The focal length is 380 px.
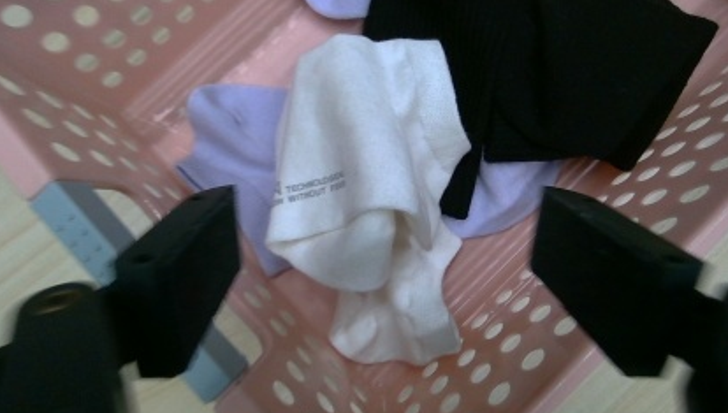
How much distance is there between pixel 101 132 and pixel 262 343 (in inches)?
4.34

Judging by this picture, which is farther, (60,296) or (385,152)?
(385,152)

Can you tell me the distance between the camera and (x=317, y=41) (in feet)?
0.646

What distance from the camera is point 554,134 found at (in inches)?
6.48

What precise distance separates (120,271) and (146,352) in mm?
16

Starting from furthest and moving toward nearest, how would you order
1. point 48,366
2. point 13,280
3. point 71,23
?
point 13,280 > point 71,23 > point 48,366

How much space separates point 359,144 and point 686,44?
0.519 ft

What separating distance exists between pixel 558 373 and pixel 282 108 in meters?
0.160

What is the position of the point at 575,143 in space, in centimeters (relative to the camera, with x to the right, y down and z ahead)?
(9.1, -2.7, 16.3)

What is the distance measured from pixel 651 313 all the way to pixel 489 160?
0.385 feet

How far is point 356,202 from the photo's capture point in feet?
0.478

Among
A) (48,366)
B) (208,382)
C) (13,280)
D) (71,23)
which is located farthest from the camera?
(13,280)

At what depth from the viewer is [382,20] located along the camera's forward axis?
0.186m

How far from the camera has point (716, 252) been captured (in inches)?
7.60

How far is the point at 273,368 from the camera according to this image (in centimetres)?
12.6

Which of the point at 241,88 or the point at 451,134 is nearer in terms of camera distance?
the point at 451,134

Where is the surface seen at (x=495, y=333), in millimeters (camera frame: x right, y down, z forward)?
(51, 50, 150)

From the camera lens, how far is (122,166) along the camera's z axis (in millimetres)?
149

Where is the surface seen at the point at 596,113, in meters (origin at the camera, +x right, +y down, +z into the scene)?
(0.101, -0.040, 0.164)

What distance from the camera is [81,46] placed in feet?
0.497

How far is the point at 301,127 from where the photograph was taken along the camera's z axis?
17.1 centimetres

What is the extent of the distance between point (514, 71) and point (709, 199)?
0.091 meters

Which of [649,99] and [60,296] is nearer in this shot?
[60,296]
